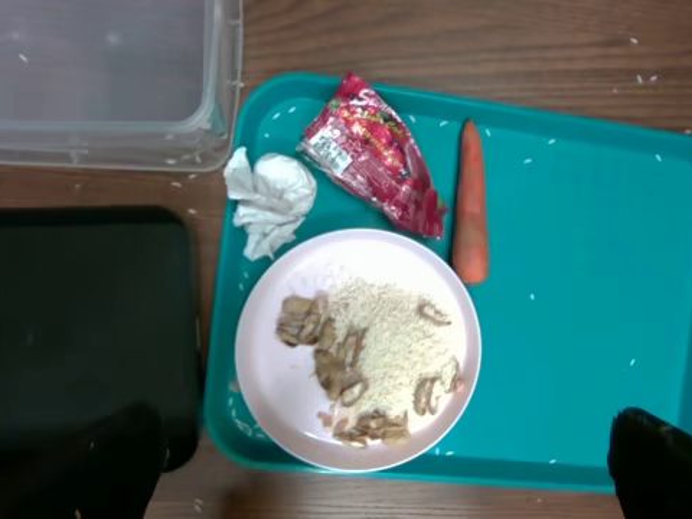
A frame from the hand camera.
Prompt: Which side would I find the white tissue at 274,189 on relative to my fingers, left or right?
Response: Left

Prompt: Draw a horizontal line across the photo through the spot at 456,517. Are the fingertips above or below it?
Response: Above

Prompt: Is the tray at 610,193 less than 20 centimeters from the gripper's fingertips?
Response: No

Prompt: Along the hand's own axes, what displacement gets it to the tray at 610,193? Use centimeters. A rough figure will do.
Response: 19 centimeters to the right, 5 centimeters down, 31 centimeters forward

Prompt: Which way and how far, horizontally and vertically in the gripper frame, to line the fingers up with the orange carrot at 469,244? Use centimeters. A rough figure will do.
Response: 6 centimeters to the right, 7 centimeters down

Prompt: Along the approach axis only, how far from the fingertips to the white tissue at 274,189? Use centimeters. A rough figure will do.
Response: 25 centimeters

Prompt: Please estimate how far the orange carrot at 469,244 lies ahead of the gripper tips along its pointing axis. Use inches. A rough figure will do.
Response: 10 inches

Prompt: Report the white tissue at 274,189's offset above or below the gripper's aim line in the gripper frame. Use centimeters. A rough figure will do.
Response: 3 centimeters down

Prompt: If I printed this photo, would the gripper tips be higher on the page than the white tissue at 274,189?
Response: No

